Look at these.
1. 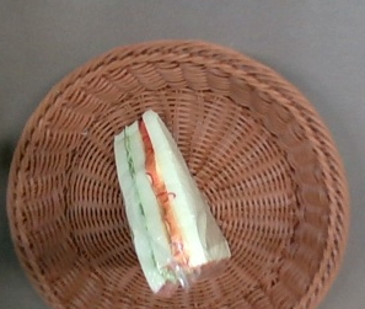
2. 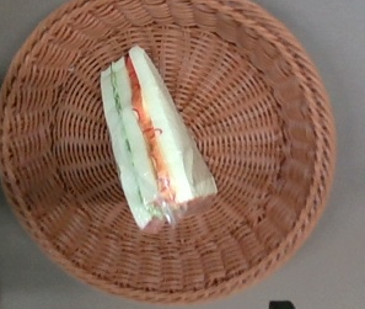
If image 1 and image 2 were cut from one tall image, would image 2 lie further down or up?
down

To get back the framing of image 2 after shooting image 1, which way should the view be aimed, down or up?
down

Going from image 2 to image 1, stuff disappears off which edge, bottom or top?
bottom

